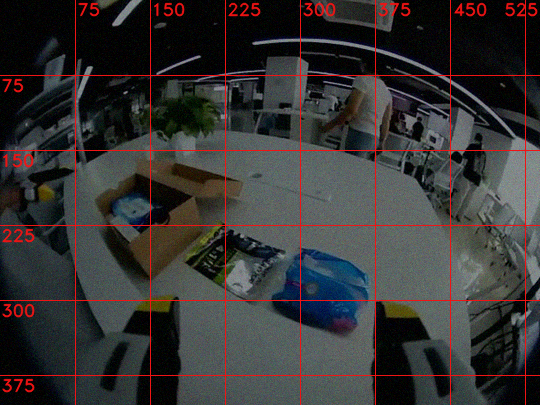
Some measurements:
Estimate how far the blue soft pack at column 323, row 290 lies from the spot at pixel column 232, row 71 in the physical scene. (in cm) 723.2 centimetres
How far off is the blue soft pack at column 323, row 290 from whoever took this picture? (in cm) 20.8 centimetres
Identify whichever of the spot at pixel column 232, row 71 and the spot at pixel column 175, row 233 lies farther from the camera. the spot at pixel column 232, row 71
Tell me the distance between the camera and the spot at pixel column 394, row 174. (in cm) 77.5 centimetres
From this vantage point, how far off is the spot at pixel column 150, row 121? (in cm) 63.7 centimetres
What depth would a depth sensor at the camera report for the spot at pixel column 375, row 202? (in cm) 51.3 centimetres
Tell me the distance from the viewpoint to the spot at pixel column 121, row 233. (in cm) 25.7 centimetres
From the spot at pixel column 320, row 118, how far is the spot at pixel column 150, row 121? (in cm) 290.2 centimetres
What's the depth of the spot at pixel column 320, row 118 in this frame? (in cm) 290.4 centimetres
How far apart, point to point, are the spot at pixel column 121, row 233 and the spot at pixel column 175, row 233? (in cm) 12.0 centimetres
